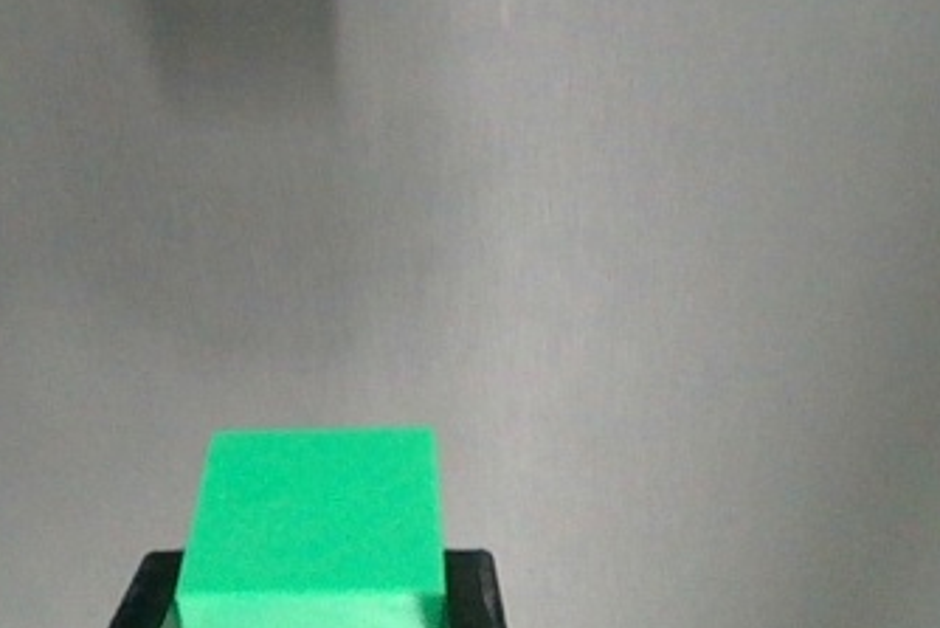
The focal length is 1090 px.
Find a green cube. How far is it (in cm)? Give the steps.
Location: (313, 601)
Edge pixels: (178, 602), (443, 596)
Span in the image = √((443 − 178)² + (602 − 596)²) = 265 px
Physical span ≈ 3.4 cm
Distance from the camera = focal length × physical span ÷ span in the image = 1090 × 3.4 ÷ 265 = 14.0 cm
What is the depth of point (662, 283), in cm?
24.9
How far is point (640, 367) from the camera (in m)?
0.262
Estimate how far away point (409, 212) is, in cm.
24.0
